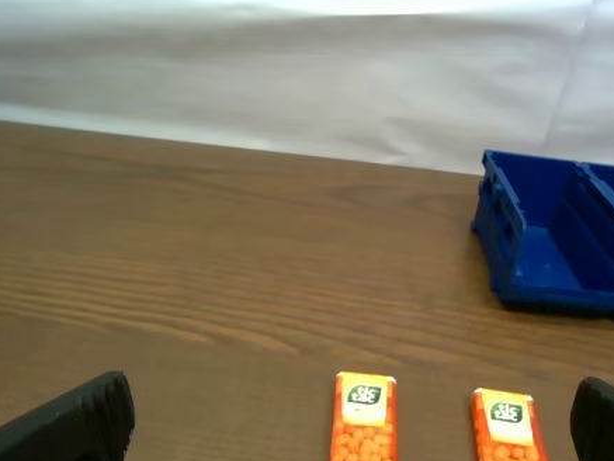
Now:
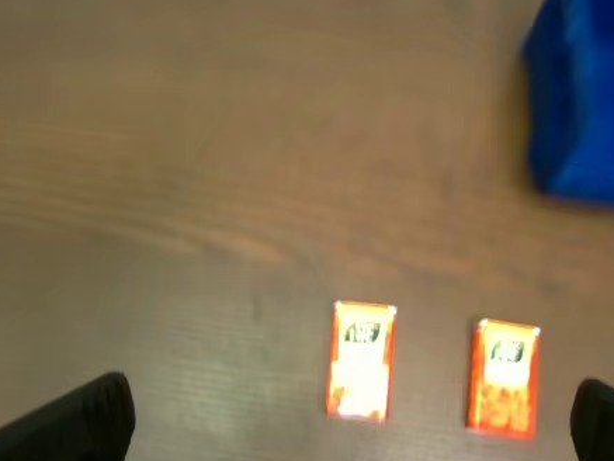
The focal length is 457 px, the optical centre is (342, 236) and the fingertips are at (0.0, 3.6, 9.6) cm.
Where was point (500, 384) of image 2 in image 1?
[507, 441]
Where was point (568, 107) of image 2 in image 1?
[508, 230]
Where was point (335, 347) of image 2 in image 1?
[338, 409]
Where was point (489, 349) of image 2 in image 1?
[488, 410]
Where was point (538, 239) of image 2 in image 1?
[515, 339]
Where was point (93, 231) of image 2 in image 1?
[119, 326]
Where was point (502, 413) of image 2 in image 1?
out of view
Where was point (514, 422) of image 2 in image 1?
out of view
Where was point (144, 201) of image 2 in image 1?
[167, 308]
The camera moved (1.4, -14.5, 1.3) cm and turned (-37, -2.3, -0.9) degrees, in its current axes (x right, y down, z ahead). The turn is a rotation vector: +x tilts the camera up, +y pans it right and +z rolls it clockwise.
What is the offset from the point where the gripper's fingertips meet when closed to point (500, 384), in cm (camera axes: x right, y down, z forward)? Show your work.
Same point in image 1: (507, 441)
Lens distortion: small
Corrected for the turn = (507, 441) rotated by (37, 2.3, 0.9) degrees = (516, 135)
Disparity in y = 135 - 384 = -249 px
Pixels from centre = 135 - 236 = -101 px
Depth = (focal length * move down - pixels from centre * move ahead) / disparity = (457 * (-14.5) - (-101) * 1.3) / (-249) = (-6626.5 - (-131.3)) / (-249) = -6495.2 / (-249) = 26.1 cm
Right of the camera = (x - centre x) * depth / focal length = (500 - 342) * 26.1 / 457 = 9.0 cm
Down from the camera = (y - centre y) * depth / focal length = (384 - 236) * 26.1 / 457 = 8.5 cm
Offset = (right, down, depth) - fingertips = (9.0, 8.5, 26.1) - (0.0, 3.6, 9.6) = (9.0, 4.9, 16.5) cm
If I closed now, would that point be between the fingertips? no
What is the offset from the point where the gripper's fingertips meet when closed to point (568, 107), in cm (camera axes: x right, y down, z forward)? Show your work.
Same point in image 1: (508, 230)
Lens distortion: small
Corrected for the turn = (508, 230) rotated by (37, 2.3, 0.9) degrees = (580, -118)
Disparity in y = -118 - 107 = -225 px
Pixels from centre = -118 - 236 = -354 px
Depth = (focal length * move down - pixels from centre * move ahead) / disparity = (457 * (-14.5) - (-354) * 1.3) / (-225) = (-6626.5 - (-460.2)) / (-225) = -6166.3 / (-225) = 27.4 cm
Right of the camera ~ 13.7 cm
Down from the camera ~ -7.8 cm
Offset = (right, down, depth) - fingertips = (13.7, -7.8, 27.4) - (0.0, 3.6, 9.6) = (13.7, -11.4, 17.8) cm
If I closed now, would that point be between the fingertips? no
